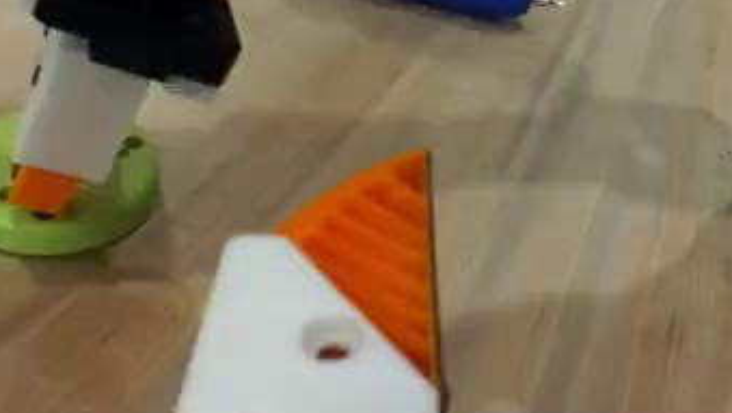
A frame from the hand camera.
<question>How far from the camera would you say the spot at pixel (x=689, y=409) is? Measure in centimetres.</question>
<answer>35.1 centimetres.</answer>
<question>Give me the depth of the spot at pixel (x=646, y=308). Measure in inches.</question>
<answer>15.4 inches.</answer>
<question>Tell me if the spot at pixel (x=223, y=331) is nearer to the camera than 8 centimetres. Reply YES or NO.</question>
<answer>NO.</answer>
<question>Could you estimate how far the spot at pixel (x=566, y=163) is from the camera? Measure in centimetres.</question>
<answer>47.1 centimetres.</answer>
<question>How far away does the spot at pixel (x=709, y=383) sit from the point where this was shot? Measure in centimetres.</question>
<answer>36.3 centimetres.</answer>
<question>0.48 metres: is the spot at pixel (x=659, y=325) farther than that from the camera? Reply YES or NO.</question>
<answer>NO.</answer>
